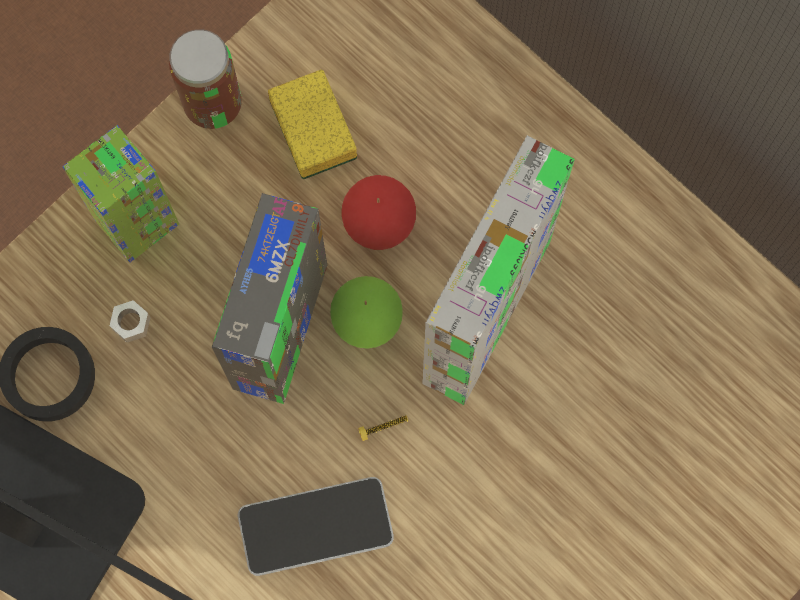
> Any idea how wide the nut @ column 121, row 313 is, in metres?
0.05
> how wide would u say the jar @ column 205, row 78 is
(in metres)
0.07
